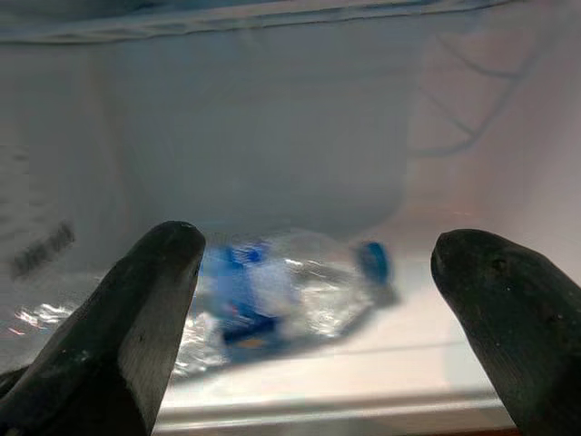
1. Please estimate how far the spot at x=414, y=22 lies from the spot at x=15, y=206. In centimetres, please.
roughly 30.9 centimetres
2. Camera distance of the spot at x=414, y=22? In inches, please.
It's about 10.7 inches away.
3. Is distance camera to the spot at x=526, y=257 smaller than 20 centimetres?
Yes.
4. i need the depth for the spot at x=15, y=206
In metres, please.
Roughly 0.243 metres.
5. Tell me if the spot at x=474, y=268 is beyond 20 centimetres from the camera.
No.
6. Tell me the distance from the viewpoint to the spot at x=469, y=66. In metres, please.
About 0.275 metres.
